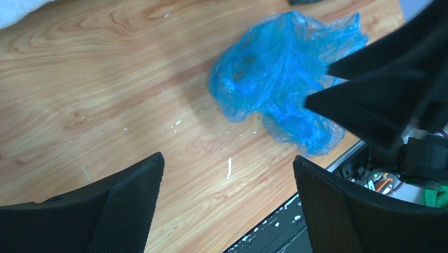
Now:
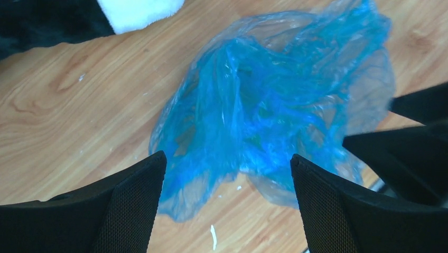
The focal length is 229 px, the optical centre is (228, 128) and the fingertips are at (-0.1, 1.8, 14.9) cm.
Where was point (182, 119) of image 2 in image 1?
[236, 62]
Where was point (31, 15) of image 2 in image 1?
out of view
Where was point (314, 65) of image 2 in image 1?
[320, 55]
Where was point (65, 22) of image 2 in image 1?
out of view
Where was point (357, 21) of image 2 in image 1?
[351, 32]
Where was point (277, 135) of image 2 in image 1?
[294, 91]
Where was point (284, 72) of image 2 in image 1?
[303, 52]
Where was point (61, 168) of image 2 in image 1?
[131, 76]
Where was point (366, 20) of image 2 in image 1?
[356, 32]
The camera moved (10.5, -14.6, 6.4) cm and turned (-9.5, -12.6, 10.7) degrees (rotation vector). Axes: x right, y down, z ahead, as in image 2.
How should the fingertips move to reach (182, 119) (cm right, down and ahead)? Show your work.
Same point in image 1: (236, 62)
Lens distortion: small
With the camera's turn undone = (236, 62) rotated by (9.5, 12.6, -10.7) degrees = (272, 11)
Disparity in y = 11 - 119 = -108 px
Pixels from centre = 11 - 128 = -117 px
Depth = (focal length · move down - pixels from centre · move ahead) / disparity = (229 · (-14.6) - (-117) · 6.4) / (-108) = (-3343.4 - (-748.8)) / (-108) = -2594.6 / (-108) = 24.0 cm
Right of the camera = (x - centre x) · depth / focal length = (182 - 228) · 24.0 / 229 = -4.8 cm
Down from the camera = (y - centre y) · depth / focal length = (119 - 128) · 24.0 / 229 = -0.9 cm
Offset = (right, down, depth) - fingertips = (-4.8, -0.9, 24.0) - (-0.1, 1.8, 14.9) = (-4.7, -2.7, 9.1) cm
Between the fingers? no
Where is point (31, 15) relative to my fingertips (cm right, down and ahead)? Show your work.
Same point in image 1: out of view, so can't triangulate
Estimated depth ≈ 14.9 cm
Right of the camera ≈ -12.9 cm
Down from the camera ≈ -7.5 cm
Offset = (right, down, depth) - fingertips = (-12.9, -7.5, 14.9) - (-0.1, 1.8, 14.9) = (-12.8, -9.3, 0.0) cm
Between the fingers? no
